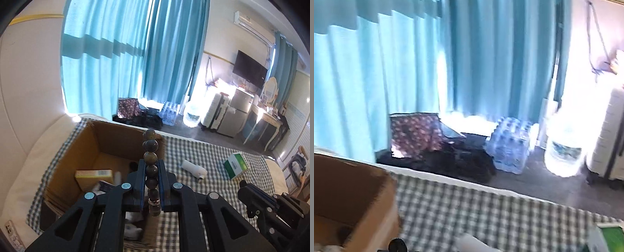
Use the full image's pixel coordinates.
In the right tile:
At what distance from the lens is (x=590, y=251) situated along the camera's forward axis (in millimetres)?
372

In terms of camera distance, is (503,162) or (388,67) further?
(503,162)

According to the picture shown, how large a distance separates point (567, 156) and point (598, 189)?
0.293 metres

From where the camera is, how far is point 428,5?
68.84 inches

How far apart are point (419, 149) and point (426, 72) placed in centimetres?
55.7

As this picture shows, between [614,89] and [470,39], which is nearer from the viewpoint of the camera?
[614,89]

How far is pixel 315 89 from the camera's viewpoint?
93.4 centimetres

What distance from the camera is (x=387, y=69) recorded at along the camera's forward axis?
144.9 cm

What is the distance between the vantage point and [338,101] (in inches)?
41.10

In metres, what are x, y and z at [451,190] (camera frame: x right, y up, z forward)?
(-0.032, -0.118, 0.504)

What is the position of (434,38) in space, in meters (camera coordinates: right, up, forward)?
(-0.210, 0.623, 1.913)

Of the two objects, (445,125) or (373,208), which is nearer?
(373,208)

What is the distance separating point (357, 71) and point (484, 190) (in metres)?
0.875

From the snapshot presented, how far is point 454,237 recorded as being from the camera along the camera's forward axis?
0.418 m

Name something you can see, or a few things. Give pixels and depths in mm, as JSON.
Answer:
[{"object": "box", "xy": [370, 218], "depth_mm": 274}]

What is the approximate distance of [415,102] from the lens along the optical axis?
183.6cm

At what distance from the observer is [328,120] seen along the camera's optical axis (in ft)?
3.314

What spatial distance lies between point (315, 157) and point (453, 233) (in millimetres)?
247
